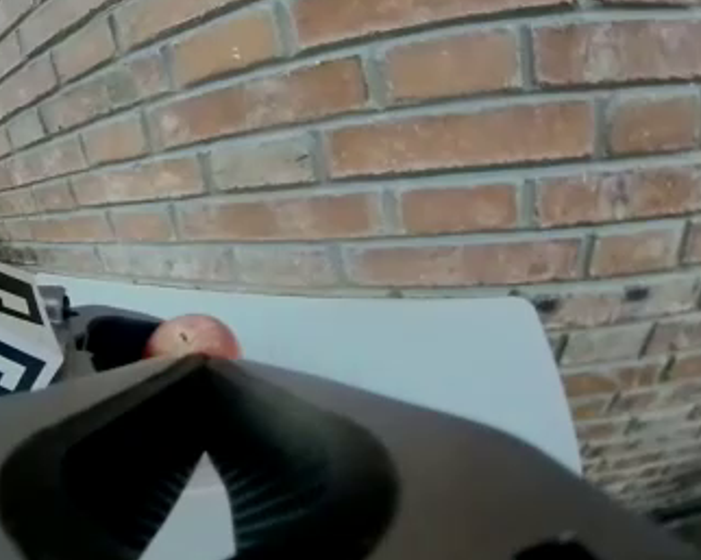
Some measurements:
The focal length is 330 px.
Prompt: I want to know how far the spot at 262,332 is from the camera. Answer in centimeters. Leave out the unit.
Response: 34.1

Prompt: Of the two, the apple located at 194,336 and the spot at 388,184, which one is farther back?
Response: spot at 388,184

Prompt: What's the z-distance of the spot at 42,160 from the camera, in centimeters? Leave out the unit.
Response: 31.2

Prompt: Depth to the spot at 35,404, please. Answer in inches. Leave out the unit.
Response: 2.1

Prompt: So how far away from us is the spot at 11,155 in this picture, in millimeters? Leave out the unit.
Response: 311

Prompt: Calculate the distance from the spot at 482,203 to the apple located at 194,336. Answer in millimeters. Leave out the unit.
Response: 259

